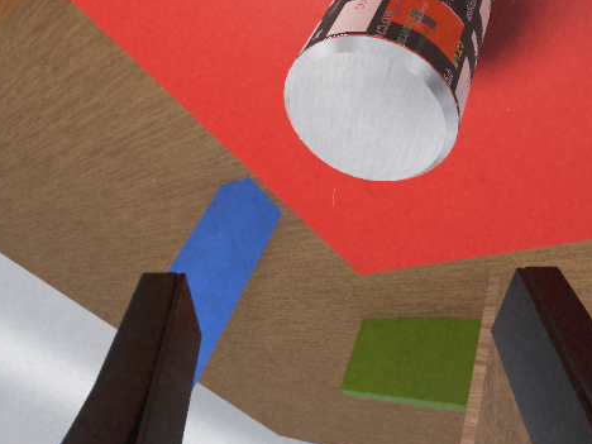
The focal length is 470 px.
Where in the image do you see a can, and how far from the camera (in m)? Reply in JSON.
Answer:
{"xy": [386, 81], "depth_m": 0.173}

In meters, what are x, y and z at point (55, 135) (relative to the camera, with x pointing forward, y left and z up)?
(2.141, 1.065, 0.382)

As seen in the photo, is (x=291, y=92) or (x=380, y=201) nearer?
(x=291, y=92)

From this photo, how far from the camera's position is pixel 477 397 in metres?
1.438

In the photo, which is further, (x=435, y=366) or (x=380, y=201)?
(x=435, y=366)

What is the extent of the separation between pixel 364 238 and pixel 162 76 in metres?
0.228

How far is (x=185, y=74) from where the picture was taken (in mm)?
370

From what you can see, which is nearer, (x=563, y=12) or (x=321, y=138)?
(x=321, y=138)

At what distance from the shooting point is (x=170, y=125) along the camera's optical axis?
176.8cm

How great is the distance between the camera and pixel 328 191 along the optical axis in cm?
41.8

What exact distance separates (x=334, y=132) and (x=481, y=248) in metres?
0.250

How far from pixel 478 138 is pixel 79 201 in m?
2.624

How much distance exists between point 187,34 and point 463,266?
1.620 m

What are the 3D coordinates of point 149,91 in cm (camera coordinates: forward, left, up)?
(165.9, 50.3, 45.1)

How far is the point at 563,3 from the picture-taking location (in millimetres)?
231

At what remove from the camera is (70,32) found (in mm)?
1576

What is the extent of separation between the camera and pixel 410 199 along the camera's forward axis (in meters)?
0.385

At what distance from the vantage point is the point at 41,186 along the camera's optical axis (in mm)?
2626
